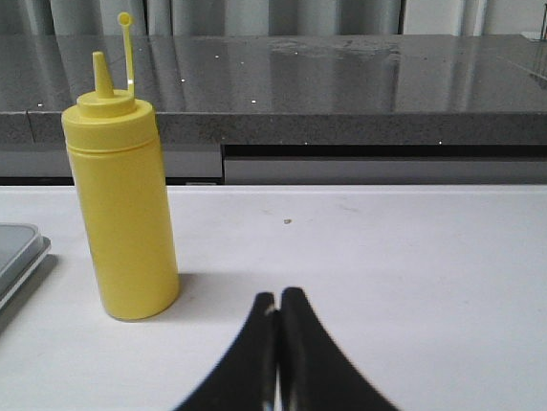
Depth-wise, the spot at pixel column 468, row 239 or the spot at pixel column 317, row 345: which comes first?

spot at pixel column 317, row 345

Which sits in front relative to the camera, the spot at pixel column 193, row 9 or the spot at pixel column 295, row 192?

spot at pixel column 295, row 192

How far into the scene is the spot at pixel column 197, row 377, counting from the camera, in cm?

31.9

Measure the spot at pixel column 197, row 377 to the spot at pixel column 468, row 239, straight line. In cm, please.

28.9

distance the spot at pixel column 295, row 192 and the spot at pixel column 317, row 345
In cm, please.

47.5

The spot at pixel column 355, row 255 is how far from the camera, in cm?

43.9

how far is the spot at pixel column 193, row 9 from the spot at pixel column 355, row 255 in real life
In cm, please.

79.7

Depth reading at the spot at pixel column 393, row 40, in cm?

94.7

